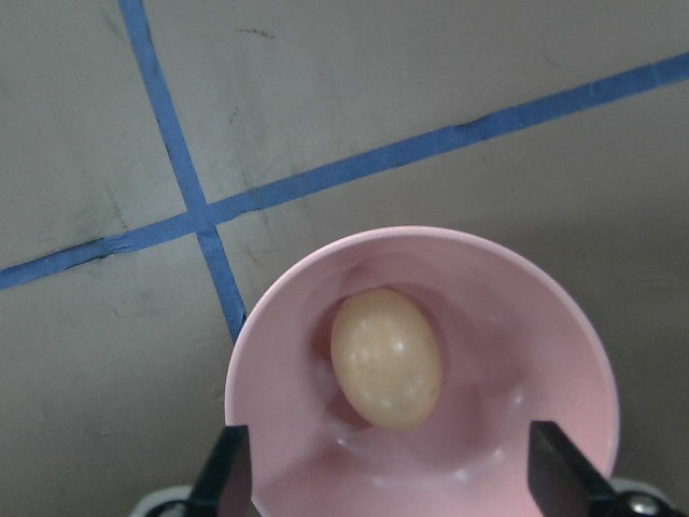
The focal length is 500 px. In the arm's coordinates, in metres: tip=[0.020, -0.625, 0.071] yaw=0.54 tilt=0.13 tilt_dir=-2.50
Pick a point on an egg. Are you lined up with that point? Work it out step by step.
Egg: pixel (383, 347)
Going straight down, the gripper lands at: (390, 399)
Offset right in the picture ≈ -0.002 m
Offset up in the picture ≈ 0.020 m
Picture right, in the arm's axes = (cos(yaw), sin(yaw)) = (cos(0.54), sin(0.54)) = (0.858, 0.514)
Picture up, in the arm's axes = (-sin(yaw), cos(yaw)) = (-0.514, 0.858)
Move = offset right · picture right + offset up · picture up = -0.002 · (0.858, 0.514) + 0.020 · (-0.514, 0.858) = (-0.012, 0.016) m
Target = tip + move = (0.020, -0.625) + (-0.012, 0.016) = (0.008, -0.609) m
Distance to move = √((-0.012)² + 0.016²) = 0.02000 m
Lined up (within 0.02 m)? 0.02000 ≥ 0.02, so no
